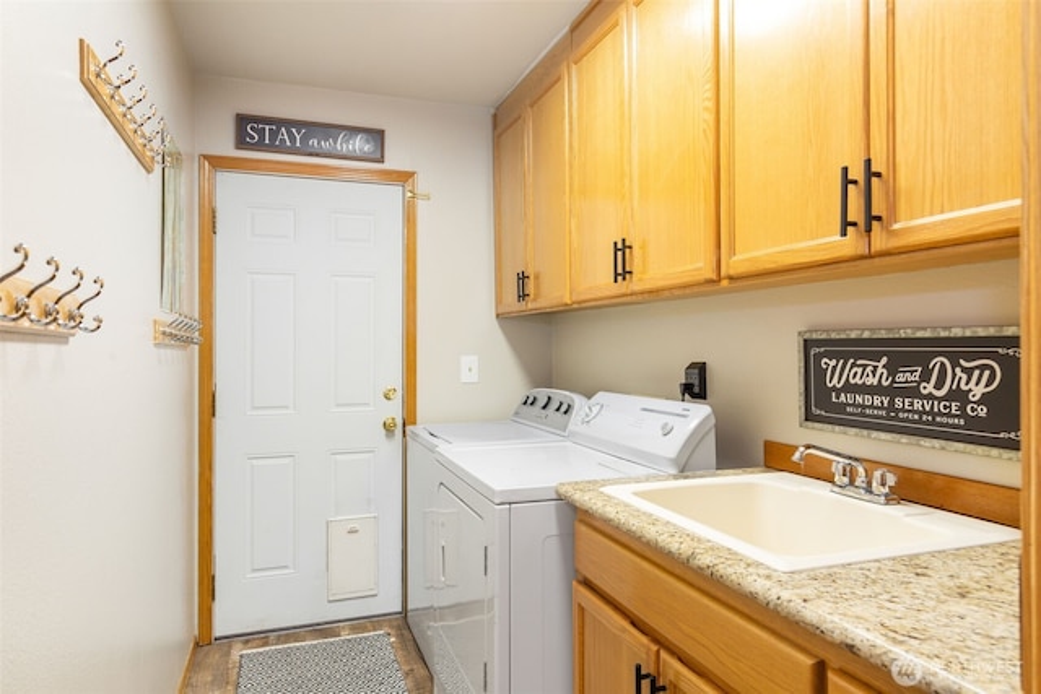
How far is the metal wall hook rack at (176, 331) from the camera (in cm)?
209.2
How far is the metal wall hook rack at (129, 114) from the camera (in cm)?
144.2
